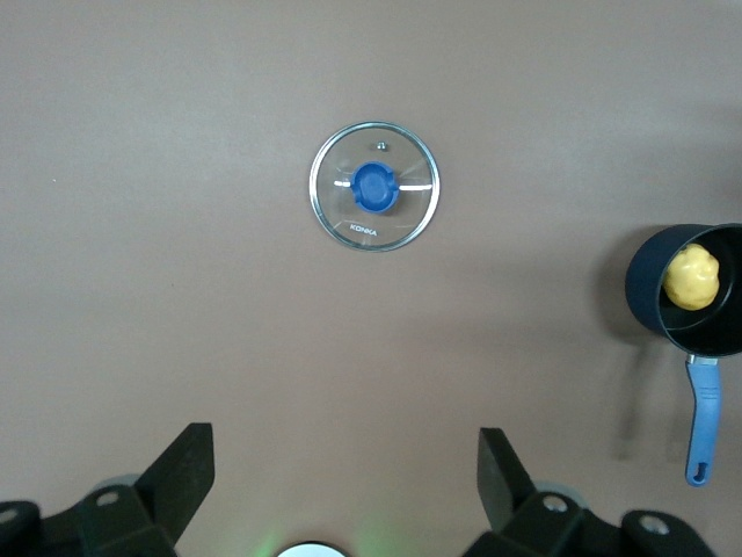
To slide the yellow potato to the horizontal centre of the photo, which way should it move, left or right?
left
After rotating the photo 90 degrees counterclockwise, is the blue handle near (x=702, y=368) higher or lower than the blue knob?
higher
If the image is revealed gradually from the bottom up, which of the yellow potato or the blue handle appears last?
the yellow potato
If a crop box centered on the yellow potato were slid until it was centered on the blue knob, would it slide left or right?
left
